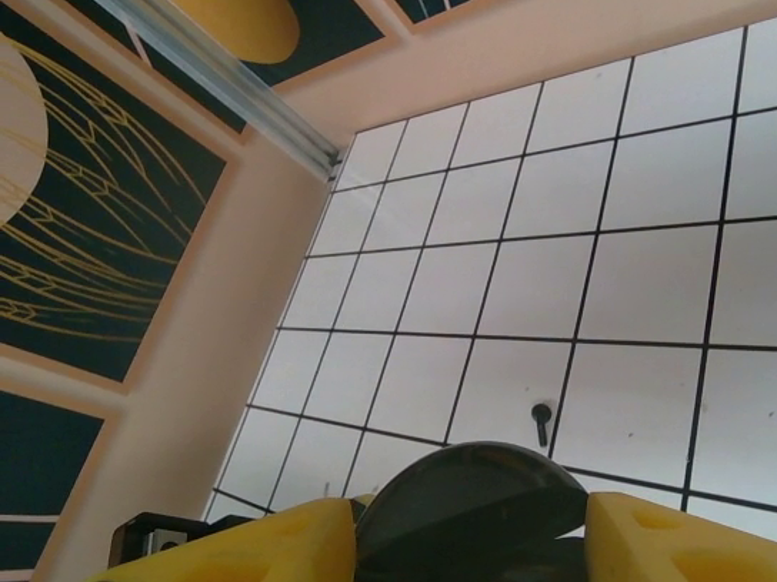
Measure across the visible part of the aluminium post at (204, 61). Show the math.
Actual size ≈ 5.5 cm
Endpoints: (192, 78), (219, 43)
Size in the image = sqrt((219 - 192)^2 + (78 - 43)^2) = 44 px
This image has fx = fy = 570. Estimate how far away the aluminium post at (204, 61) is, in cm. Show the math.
Distance from the camera = focal length * actual size / size in the image = 570 * 5.5 / 44 = 71.2 cm
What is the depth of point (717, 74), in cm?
47.9
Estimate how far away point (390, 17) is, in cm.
59.3
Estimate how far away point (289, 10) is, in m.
0.618
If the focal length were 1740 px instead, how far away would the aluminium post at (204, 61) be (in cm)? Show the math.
Distance from the camera = focal length * actual size / size in the image = 1740 * 5.5 / 44 = 217.5 cm
